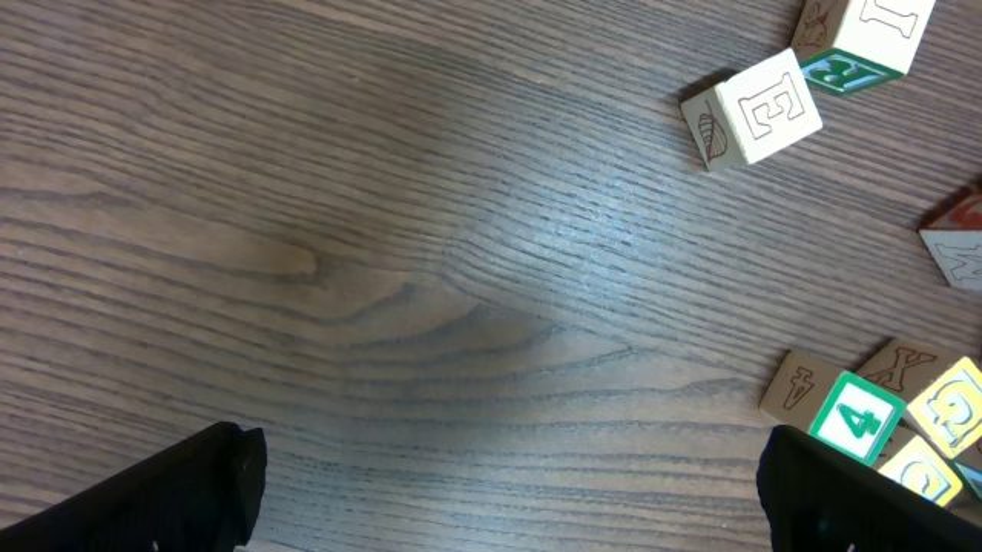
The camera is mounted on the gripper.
| alignment offset from the gripper's centerline to the white acorn cube at (752,115) | 9.1 cm to the right, 4.7 cm up |
| required lateral move for the brown line drawing at (803,384) | right |
| the white acorn cube at (752,115) forward distance from tips along the tool axis | 10.9 cm |
| TCP approach distance the brown line drawing at (803,384) | 8.8 cm |
